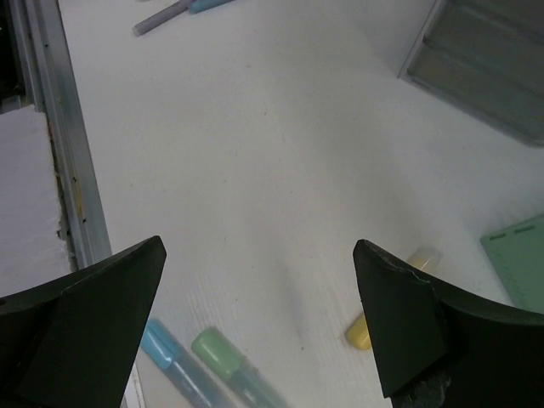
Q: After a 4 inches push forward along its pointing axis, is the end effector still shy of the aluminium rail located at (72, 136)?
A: Yes
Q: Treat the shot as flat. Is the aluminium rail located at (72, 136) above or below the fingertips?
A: Above
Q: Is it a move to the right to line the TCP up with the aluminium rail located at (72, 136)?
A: No
